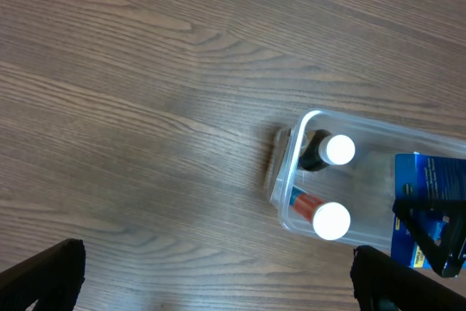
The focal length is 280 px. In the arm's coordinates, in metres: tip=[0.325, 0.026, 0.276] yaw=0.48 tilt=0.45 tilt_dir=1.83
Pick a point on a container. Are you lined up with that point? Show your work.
Container: at (355, 184)
Going straight down, the gripper lands at: (194, 177)
Offset right in the picture ≈ 0.228 m
Offset up in the picture ≈ -0.008 m
Picture right, in the arm's axes = (cos(yaw), sin(yaw)) = (cos(0.48), sin(0.48)) = (0.887, 0.462)
Picture up, in the arm's axes = (-sin(yaw), cos(yaw)) = (-0.462, 0.887)
Move = offset right · picture right + offset up · picture up = 0.228 · (0.887, 0.462) + (-0.008) · (-0.462, 0.887) = (0.206, 0.098) m
Target = tip + move = (0.325, 0.026) + (0.206, 0.098) = (0.531, 0.124) m
Distance to move = √(0.206² + 0.098²) = 0.228 m
Lined up (within 0.02 m)? 0.228 ≥ 0.02, so no
